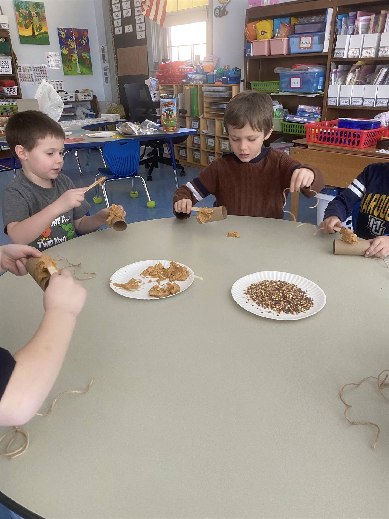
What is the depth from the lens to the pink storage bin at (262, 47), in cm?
384.4
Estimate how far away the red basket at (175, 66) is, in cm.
523.0
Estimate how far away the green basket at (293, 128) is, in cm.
393.8
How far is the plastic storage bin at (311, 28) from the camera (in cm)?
344.5
